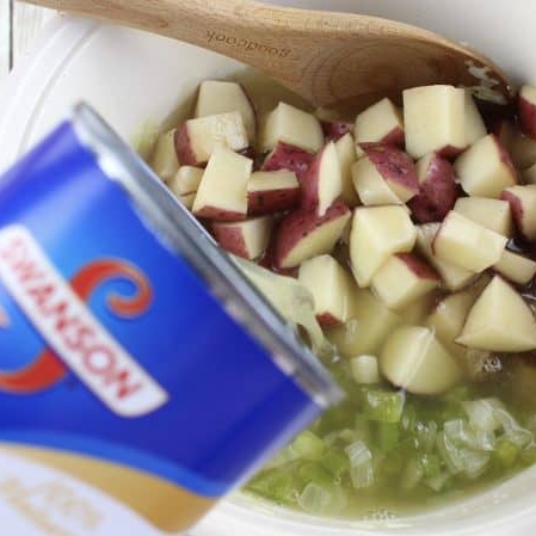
<question>Do you know how wide the potato chunk with skin at <418, 362> is? [centimeters]</question>
<answer>3.0 cm</answer>
<question>If you stretched a string from the diced red potato at <500, 321> straight to the potato chunk with skin at <418, 362>, how long would it be? [centimeters]</question>
<answer>3.3 cm</answer>
